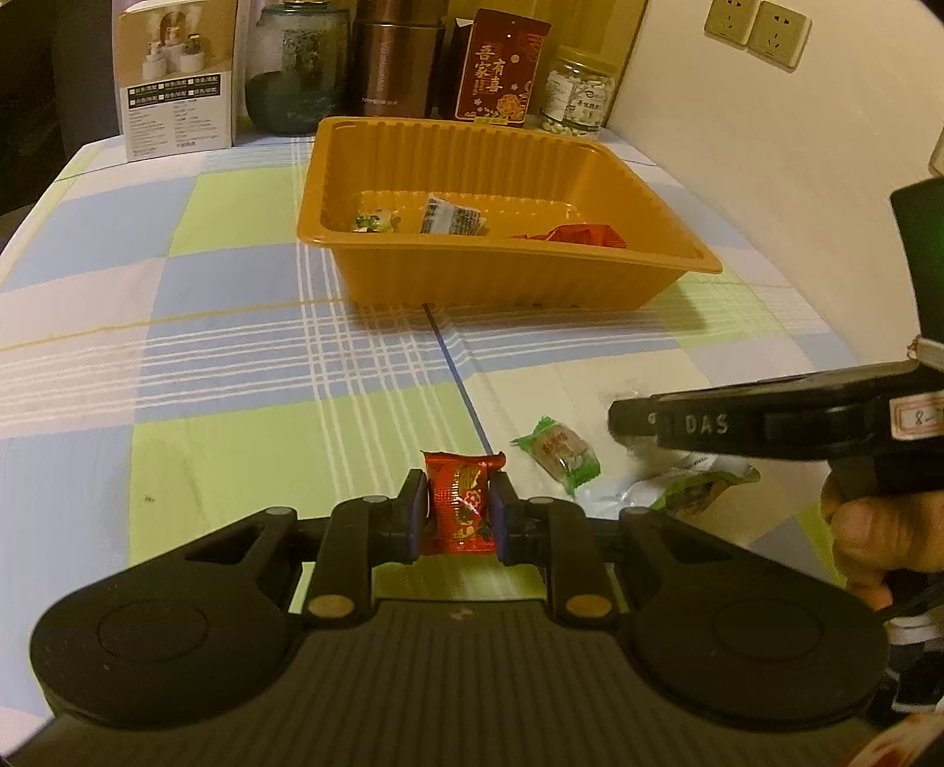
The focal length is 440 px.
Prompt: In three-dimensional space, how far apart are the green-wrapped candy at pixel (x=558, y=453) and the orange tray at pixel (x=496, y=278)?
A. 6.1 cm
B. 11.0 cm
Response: B.

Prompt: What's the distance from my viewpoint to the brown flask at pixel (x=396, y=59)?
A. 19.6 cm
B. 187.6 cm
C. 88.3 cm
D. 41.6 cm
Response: D.

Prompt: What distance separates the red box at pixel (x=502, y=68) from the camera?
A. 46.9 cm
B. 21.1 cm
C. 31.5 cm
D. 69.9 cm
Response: A.

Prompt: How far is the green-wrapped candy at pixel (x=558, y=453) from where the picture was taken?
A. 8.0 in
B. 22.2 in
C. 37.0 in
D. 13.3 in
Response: A.

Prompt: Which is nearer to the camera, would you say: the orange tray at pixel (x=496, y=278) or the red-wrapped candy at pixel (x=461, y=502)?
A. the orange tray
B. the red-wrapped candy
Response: B.

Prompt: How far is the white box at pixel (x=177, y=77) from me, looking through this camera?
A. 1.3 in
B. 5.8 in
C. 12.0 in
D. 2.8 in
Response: C.

